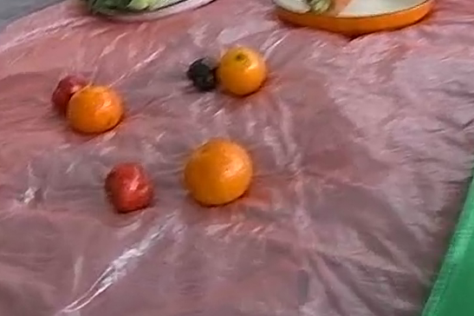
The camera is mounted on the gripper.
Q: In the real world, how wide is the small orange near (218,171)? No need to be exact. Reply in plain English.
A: About 2 inches, judging by the image.
